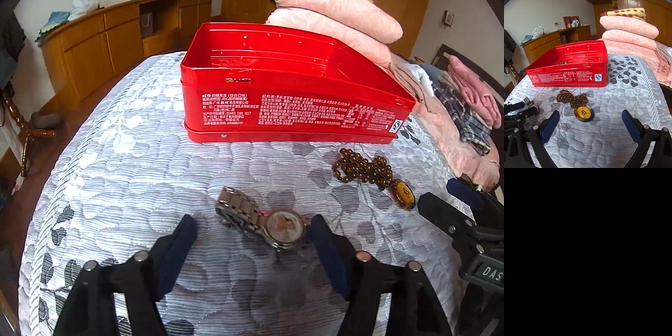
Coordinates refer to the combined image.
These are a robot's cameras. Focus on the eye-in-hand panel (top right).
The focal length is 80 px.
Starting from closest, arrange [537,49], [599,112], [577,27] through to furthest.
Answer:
1. [599,112]
2. [537,49]
3. [577,27]

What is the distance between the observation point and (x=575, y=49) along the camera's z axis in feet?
1.17

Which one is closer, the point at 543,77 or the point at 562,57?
the point at 543,77

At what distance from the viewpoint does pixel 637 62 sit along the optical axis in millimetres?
273

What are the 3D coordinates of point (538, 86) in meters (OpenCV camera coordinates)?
(-0.164, 0.007, 0.227)

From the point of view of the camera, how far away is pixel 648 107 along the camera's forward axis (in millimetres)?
131

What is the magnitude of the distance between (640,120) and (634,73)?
0.16 meters

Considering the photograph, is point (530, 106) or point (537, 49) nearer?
point (530, 106)

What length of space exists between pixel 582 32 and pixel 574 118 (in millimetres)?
2587

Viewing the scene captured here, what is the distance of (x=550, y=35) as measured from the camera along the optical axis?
1.32 metres

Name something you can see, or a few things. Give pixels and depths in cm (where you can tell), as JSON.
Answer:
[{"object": "watch", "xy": [530, 104], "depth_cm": 16.9}, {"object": "gold pendant", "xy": [583, 113], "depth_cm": 14.0}, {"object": "pink blanket", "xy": [668, 69]}]

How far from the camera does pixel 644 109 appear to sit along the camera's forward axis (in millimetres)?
131

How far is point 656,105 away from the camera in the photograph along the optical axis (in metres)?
0.13

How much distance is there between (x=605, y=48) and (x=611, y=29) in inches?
28.96

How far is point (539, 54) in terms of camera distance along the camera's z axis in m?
1.27

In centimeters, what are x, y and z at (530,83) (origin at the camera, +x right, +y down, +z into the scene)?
(-22.8, -0.6, 25.6)

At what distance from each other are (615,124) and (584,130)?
0.184 feet

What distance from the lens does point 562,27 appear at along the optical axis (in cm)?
190.0
